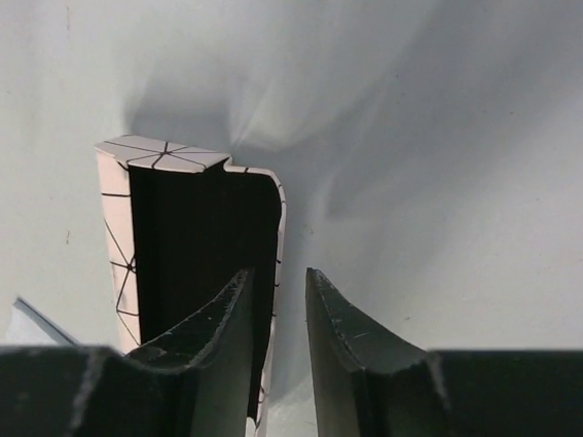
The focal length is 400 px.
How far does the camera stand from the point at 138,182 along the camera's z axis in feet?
0.532

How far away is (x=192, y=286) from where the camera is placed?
0.186 meters

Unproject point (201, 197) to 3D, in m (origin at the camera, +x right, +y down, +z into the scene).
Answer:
(-0.038, -0.009, 0.169)

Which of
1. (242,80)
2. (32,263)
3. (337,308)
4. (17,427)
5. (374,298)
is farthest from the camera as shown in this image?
(32,263)

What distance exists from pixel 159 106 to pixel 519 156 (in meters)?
0.140

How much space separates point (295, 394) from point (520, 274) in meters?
0.134

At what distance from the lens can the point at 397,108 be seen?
0.141 meters

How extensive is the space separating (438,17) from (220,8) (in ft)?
0.246

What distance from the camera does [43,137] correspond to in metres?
0.200

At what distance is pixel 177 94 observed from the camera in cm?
16.6

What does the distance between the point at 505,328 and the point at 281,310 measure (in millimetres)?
99

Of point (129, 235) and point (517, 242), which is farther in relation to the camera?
point (129, 235)

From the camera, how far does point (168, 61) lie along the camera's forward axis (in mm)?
161

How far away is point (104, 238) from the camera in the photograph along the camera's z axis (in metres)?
0.218

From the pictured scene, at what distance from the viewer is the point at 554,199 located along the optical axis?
13.8 cm

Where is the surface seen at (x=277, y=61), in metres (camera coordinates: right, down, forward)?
(-0.005, -0.057, 0.147)

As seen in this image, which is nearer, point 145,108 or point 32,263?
point 145,108

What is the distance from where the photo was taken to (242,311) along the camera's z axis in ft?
0.322

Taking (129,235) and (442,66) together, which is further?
(129,235)

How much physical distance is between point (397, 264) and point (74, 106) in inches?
6.42

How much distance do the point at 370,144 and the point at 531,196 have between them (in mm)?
58

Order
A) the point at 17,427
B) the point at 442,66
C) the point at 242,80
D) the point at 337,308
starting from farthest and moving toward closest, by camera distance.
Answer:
the point at 242,80 → the point at 442,66 → the point at 337,308 → the point at 17,427

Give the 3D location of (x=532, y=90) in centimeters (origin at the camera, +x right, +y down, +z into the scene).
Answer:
(7.5, -4.0, 12.7)
